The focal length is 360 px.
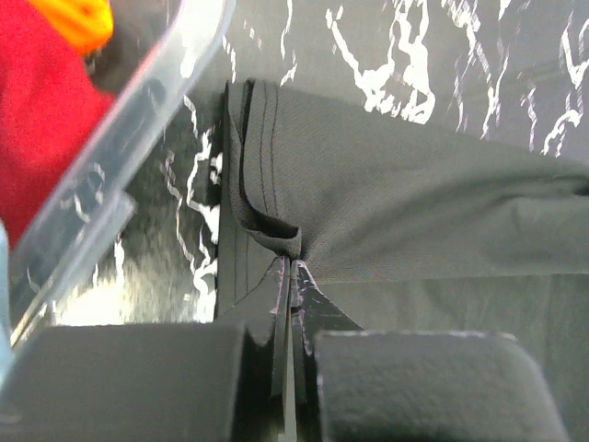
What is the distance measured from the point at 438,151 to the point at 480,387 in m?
0.218

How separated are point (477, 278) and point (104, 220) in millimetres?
253

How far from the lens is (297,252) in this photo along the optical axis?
164mm

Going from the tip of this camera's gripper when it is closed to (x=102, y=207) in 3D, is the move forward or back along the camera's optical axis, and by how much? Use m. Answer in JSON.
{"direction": "back", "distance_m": 0.050}

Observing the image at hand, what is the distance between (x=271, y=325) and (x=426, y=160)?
17.6 cm

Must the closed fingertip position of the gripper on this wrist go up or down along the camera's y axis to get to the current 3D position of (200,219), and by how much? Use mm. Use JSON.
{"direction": "up", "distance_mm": 22}

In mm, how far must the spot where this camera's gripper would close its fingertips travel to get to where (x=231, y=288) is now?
66

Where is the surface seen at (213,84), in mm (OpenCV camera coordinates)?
(-44, -74, 189)

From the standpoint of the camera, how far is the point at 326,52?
20.7 cm

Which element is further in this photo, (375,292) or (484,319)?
(484,319)

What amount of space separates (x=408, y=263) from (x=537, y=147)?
0.497 feet

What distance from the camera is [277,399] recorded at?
6.3cm

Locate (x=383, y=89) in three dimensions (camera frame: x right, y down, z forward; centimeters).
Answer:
(5.4, -8.4, 22.2)

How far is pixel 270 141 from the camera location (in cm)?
19.0

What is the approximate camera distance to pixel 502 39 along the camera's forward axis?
248 millimetres

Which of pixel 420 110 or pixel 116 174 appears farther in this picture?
pixel 420 110

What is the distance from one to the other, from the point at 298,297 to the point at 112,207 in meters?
0.057

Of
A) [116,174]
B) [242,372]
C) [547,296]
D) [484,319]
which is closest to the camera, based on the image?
[242,372]

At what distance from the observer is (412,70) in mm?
227

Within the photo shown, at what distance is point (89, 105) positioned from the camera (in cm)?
11.5

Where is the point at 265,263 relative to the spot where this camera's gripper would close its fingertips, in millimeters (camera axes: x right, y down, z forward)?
(-16, 3, 58)

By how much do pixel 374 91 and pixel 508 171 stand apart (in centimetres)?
11.2

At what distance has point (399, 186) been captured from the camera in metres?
0.209

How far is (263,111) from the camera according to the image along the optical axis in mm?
191

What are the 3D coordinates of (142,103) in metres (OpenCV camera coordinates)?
(-0.045, -0.035, 0.105)

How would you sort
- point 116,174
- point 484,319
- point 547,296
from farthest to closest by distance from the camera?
point 547,296 → point 484,319 → point 116,174

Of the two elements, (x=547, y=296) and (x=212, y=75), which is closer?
(x=212, y=75)
